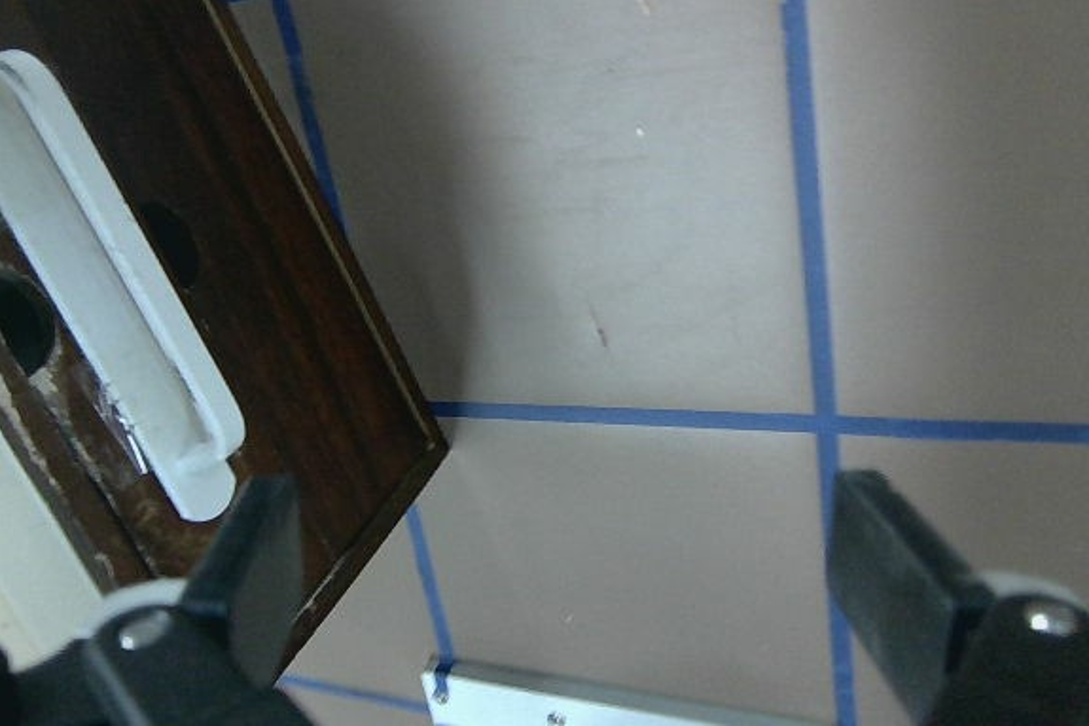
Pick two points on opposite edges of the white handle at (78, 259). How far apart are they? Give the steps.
True size ≈ 3.8 cm
Edge pixels: (42, 281), (137, 226)
Apparent size = √((137 - 42)² + (281 - 226)²) = 110 px
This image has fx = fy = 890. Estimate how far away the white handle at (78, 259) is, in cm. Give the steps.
Distance = focal length × true size / apparent size = 890 × 3.8 / 110 = 30.7 cm
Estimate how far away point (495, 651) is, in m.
0.560
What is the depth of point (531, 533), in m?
0.509
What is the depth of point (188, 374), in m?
0.315
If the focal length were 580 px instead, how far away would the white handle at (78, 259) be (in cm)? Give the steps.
Distance = focal length × true size / apparent size = 580 × 3.8 / 110 = 20.0 cm
